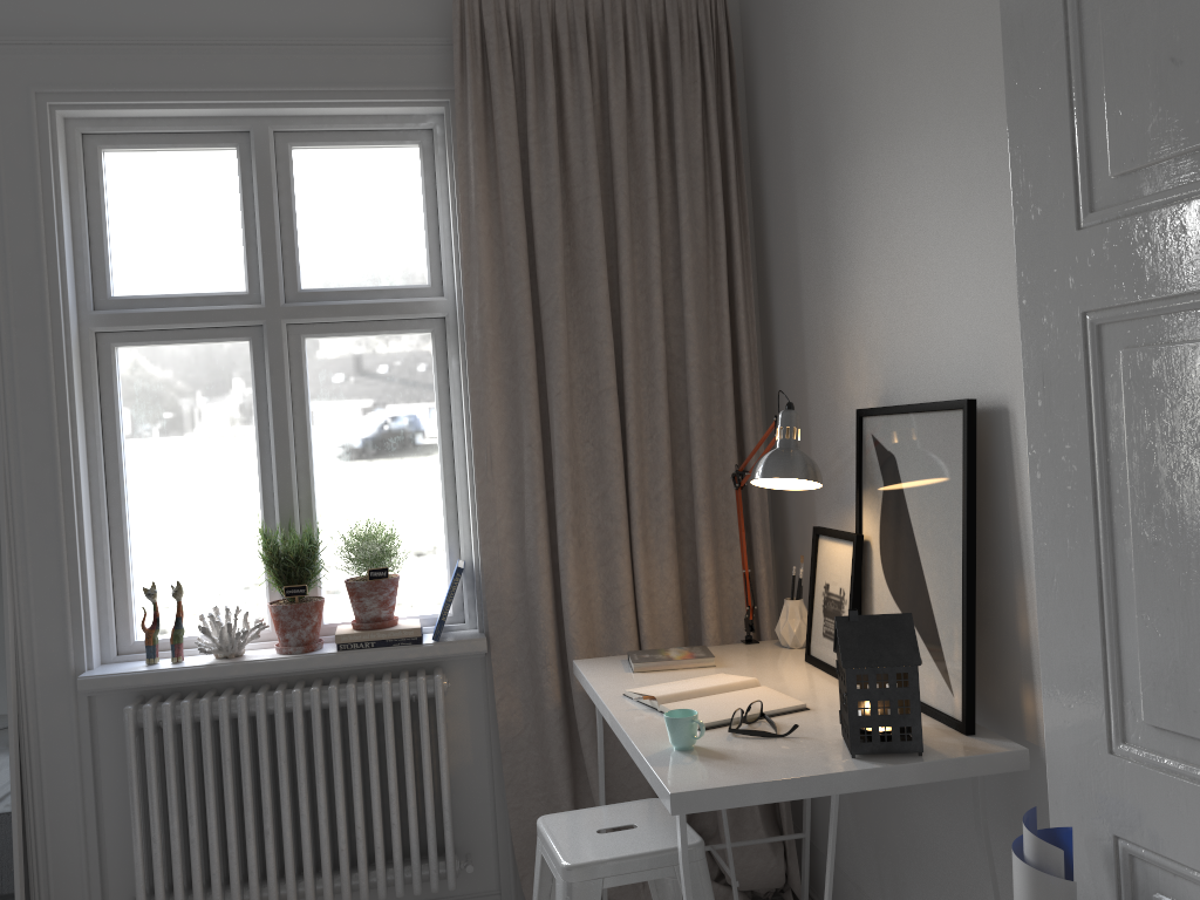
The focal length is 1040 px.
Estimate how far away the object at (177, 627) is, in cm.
286.1
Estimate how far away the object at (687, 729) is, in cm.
192.6
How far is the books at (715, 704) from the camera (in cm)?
224.1
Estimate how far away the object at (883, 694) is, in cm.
186.0
